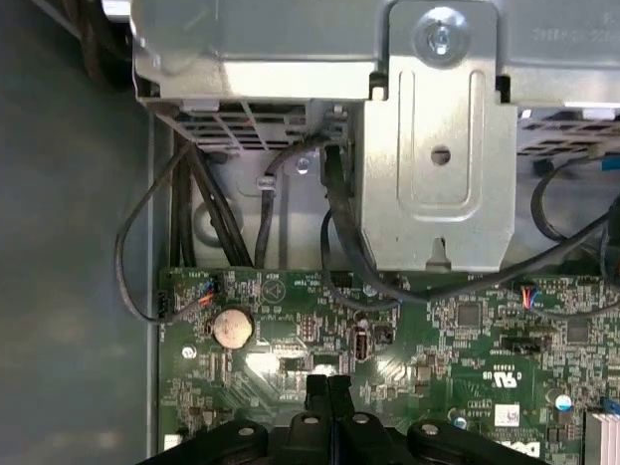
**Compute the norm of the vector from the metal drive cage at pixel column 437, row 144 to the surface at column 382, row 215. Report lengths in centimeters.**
Somewhere around 2.8 centimeters.

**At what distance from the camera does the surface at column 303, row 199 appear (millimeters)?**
Looks like 219 millimeters.

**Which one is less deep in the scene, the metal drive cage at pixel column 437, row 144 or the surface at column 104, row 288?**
Should be the metal drive cage at pixel column 437, row 144.

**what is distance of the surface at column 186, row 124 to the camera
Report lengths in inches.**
I'd say 6.3 inches.

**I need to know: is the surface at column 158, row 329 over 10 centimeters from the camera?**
Yes

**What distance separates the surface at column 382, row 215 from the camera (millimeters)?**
Around 123 millimeters.

